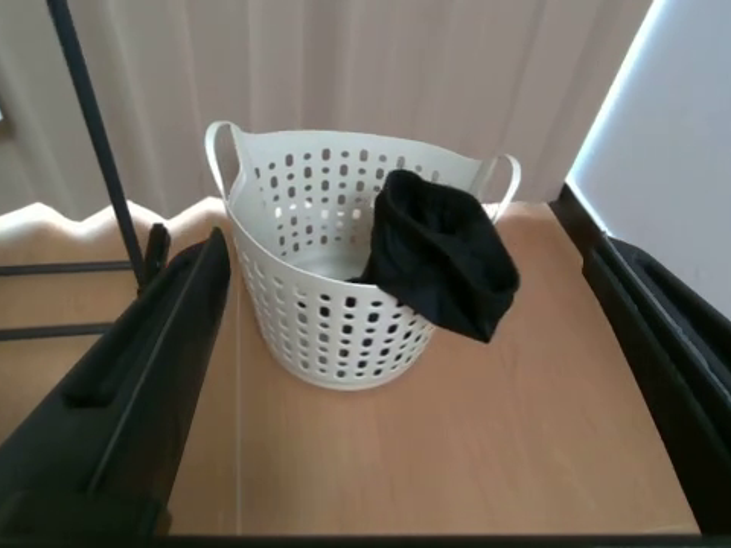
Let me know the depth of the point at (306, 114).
0.991 metres
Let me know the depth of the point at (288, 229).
0.944 metres
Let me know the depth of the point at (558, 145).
1.155 metres
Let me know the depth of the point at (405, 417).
0.832 metres
